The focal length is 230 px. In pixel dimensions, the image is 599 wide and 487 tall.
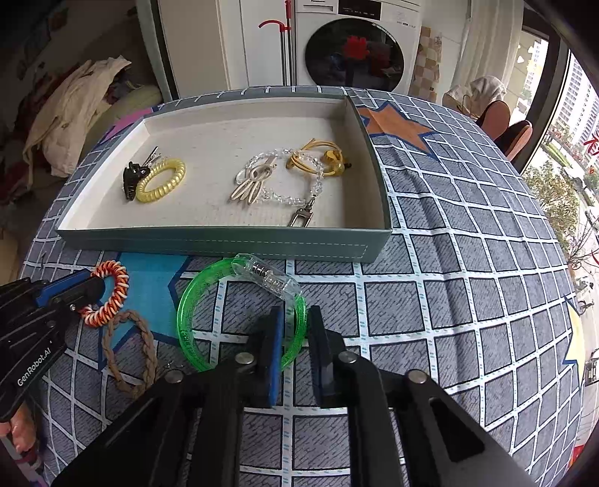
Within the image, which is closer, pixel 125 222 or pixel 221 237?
pixel 221 237

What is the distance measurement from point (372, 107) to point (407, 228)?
234mm

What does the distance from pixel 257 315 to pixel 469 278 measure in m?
0.153

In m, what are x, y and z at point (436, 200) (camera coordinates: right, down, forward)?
(0.128, -0.050, 0.173)

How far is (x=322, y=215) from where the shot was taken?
0.543 ft

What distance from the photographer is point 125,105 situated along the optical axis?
1.942 ft

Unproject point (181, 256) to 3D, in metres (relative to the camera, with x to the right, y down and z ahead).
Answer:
(-0.080, 0.001, 0.152)

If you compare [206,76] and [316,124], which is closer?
[316,124]

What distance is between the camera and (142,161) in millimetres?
220

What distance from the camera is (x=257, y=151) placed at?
209 mm

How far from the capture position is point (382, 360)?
0.375 feet

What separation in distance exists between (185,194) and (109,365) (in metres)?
0.151

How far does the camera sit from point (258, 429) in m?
0.096

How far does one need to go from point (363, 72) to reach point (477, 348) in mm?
1242

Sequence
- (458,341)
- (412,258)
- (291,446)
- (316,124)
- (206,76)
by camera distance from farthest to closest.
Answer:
(206,76)
(316,124)
(412,258)
(458,341)
(291,446)

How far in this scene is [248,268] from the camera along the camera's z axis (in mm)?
132

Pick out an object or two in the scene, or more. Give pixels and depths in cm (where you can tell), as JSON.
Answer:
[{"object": "tray", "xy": [225, 240], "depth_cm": 12.9}, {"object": "green bangle", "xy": [240, 315]}]

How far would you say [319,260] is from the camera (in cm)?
14.5
